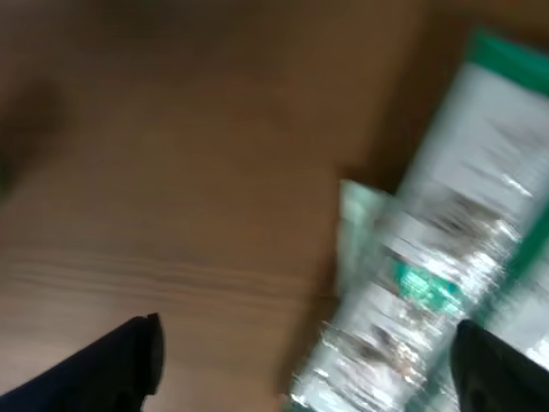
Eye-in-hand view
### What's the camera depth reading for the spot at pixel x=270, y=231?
0.300 meters.

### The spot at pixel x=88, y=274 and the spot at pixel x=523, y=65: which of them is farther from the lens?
The spot at pixel x=88, y=274.

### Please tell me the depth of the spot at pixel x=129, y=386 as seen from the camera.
0.084 meters.

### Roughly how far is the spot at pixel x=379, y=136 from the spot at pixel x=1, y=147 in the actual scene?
0.368 meters.

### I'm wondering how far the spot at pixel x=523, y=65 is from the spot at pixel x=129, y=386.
0.224 meters.

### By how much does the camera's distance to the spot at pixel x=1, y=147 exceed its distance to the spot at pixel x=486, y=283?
0.183 meters.

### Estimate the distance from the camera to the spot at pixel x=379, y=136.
0.270 meters.

